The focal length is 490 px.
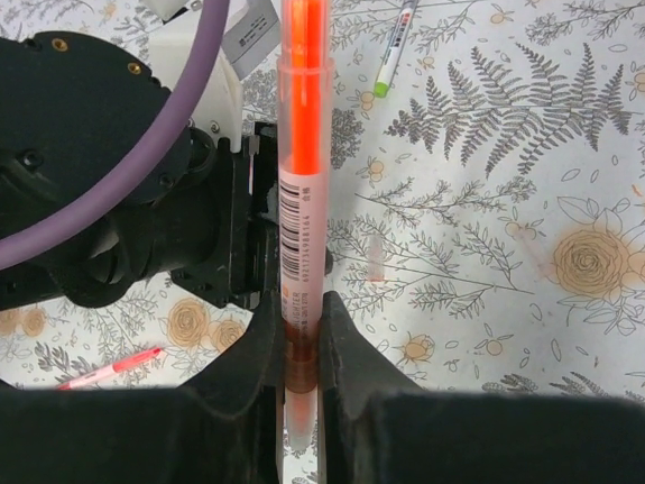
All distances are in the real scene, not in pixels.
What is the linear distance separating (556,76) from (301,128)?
309mm

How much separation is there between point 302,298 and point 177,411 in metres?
0.078

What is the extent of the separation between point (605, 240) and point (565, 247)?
0.072 ft

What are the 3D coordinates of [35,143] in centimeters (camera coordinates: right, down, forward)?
(-7.4, -2.5, 12.1)

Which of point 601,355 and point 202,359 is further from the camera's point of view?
point 202,359

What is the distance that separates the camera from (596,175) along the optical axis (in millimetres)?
309

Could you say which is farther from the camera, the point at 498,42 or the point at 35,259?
the point at 498,42

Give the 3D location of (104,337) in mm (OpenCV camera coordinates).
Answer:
(-190, 83, 414)

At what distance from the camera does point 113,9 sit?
516 millimetres

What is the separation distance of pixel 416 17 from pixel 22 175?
1.115ft

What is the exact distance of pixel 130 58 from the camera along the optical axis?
150 millimetres

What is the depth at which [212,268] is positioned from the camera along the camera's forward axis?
9.82 inches

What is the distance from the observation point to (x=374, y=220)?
354 millimetres

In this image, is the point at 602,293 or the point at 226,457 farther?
the point at 602,293

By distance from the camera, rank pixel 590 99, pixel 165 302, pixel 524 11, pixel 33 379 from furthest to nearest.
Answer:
1. pixel 33 379
2. pixel 165 302
3. pixel 524 11
4. pixel 590 99

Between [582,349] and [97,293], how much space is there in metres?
0.266

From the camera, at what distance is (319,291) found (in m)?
0.112

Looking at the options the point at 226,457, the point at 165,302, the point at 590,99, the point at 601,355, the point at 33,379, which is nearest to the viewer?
the point at 226,457

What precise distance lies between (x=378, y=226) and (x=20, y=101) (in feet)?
0.852

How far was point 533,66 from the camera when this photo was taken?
340mm

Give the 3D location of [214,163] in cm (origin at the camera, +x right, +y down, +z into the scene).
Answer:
(-5.1, -3.7, 22.7)

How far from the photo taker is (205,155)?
0.701 feet

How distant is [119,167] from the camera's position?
12.3cm
